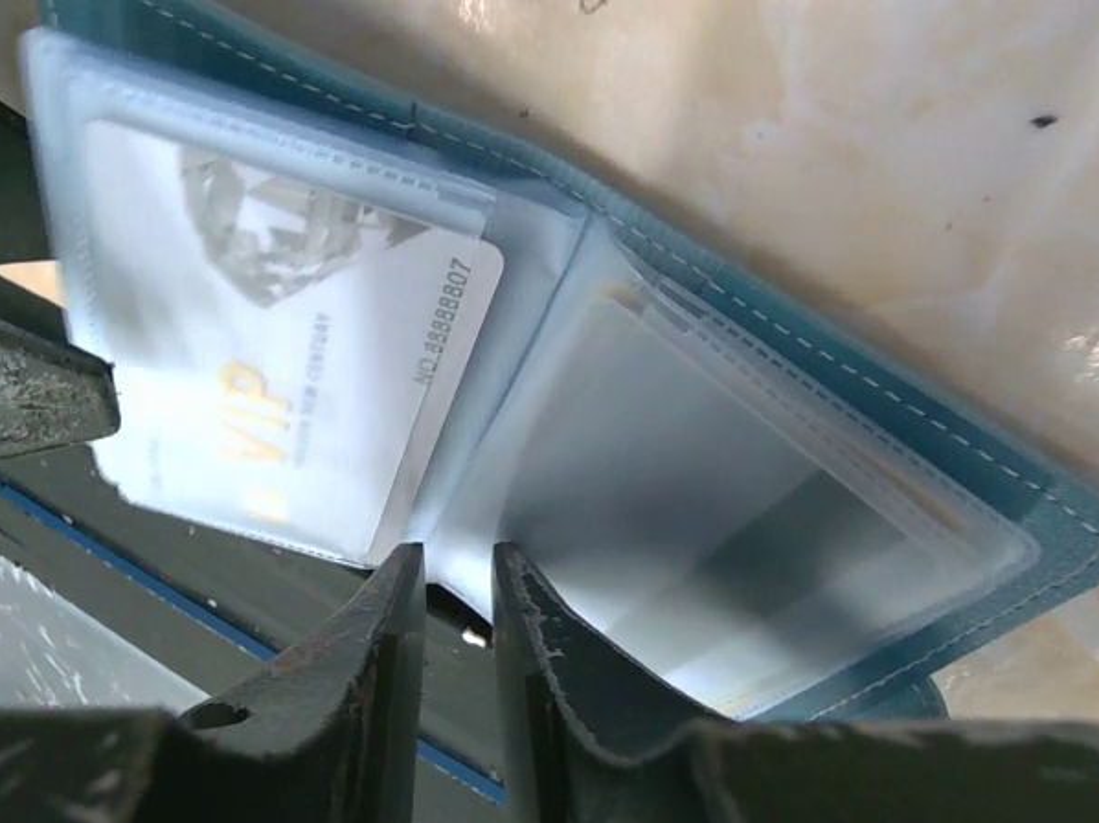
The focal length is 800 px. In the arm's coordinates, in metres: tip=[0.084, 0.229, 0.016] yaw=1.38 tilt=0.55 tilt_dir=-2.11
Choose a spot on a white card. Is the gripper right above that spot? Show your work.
White card: at (289, 304)
Where the gripper would land: (469, 544)
Gap right in the image ≈ -0.022 m
Gap up in the image ≈ 0.053 m
Image right, in the arm's axes = (cos(yaw), sin(yaw)) = (cos(1.38), sin(1.38)) = (0.190, 0.982)
Image up, in the arm's axes = (-sin(yaw), cos(yaw)) = (-0.982, 0.190)
Move = gap right · image right + gap up · image up = -0.022 · (0.190, 0.982) + 0.053 · (-0.982, 0.190) = (-0.056, -0.012) m
New position = tip + move = (0.084, 0.229) + (-0.056, -0.012) = (0.028, 0.217) m
Length of the move = √((-0.056)² + (-0.012)²) = 0.057 m
Lined up (within 0.02 m)? 0.057 ≥ 0.02, so no
